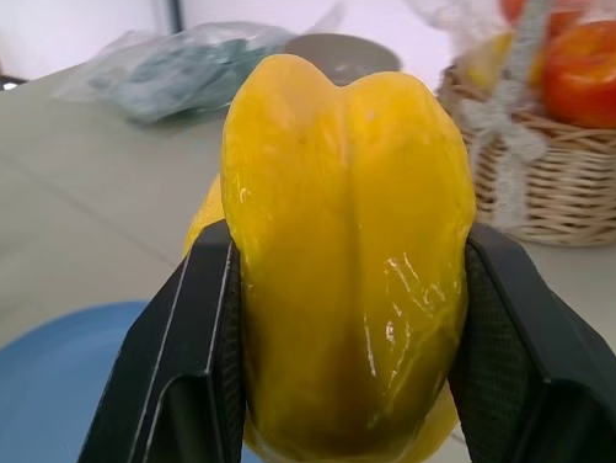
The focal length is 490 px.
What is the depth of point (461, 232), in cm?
7.4
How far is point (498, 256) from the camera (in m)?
0.071
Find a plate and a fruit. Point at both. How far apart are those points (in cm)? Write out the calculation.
Plate: at (3, 437), depth ≈ 26.9 cm
Fruit: at (601, 68), depth ≈ 31.8 cm
Gap across the image ≈ 43.1 cm
Depth gap = 31.8 - 26.9 = 4.9 cm
Straight-line distance = √(gap across the image² + depth gap²) = √(43.1² + 4.9²) = 43.4 cm
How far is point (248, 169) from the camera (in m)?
0.076
